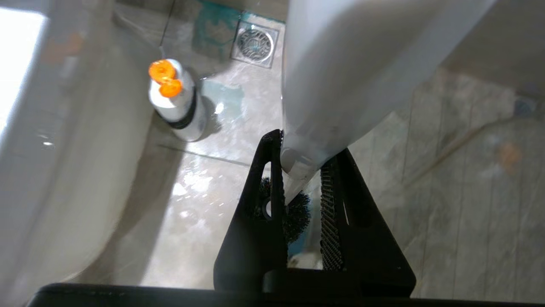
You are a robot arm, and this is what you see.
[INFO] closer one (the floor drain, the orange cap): orange cap
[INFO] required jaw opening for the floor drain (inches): 4.0
